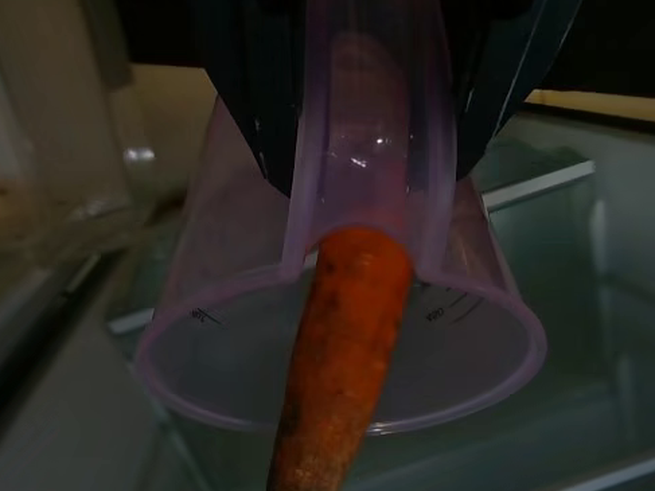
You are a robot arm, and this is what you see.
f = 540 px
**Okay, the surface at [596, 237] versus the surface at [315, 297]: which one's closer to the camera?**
surface at [315, 297]

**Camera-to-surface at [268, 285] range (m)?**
0.088

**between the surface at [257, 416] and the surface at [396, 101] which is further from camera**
surface at [257, 416]

